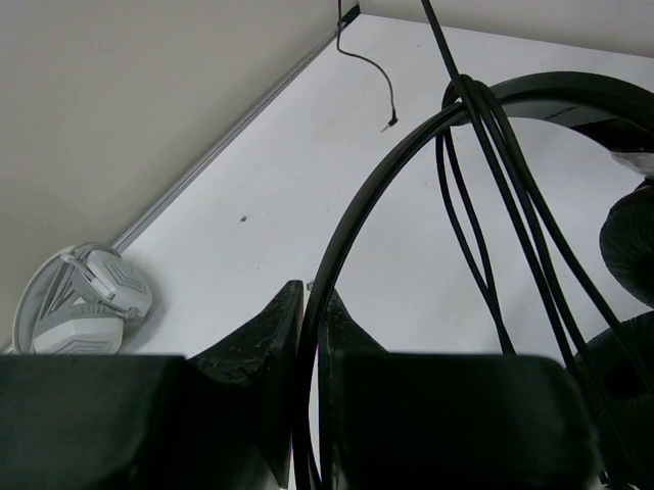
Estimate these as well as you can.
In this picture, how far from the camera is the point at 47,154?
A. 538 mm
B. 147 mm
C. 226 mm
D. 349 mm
A

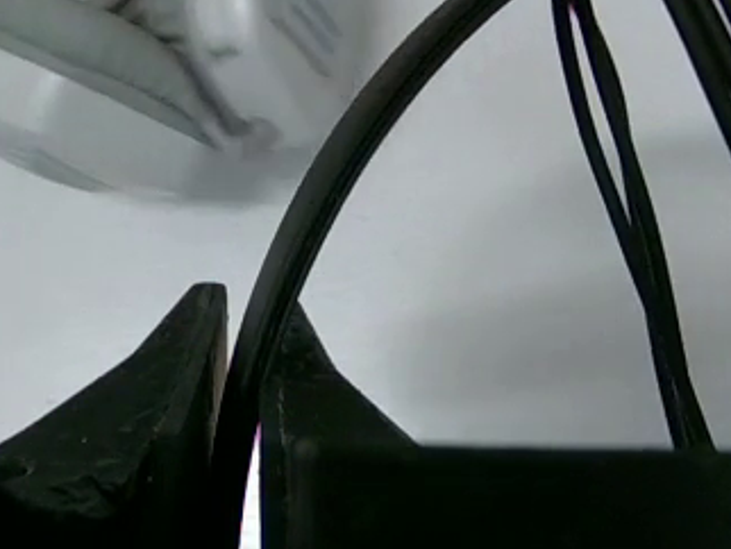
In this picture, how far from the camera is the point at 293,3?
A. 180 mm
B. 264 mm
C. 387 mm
B

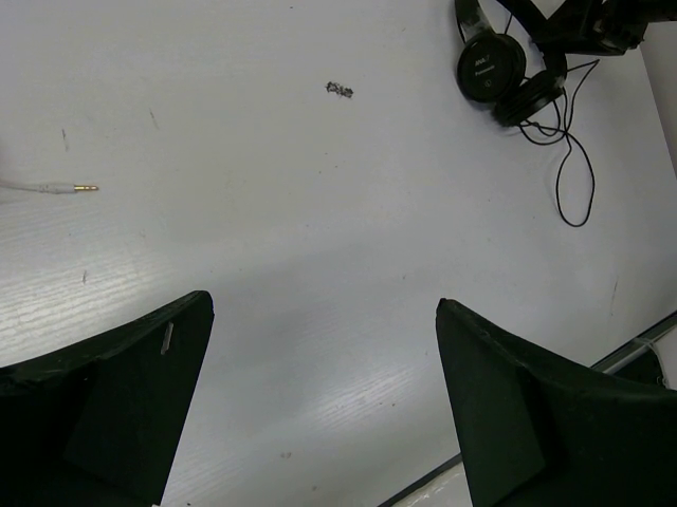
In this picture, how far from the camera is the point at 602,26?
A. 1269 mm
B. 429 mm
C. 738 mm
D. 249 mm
B

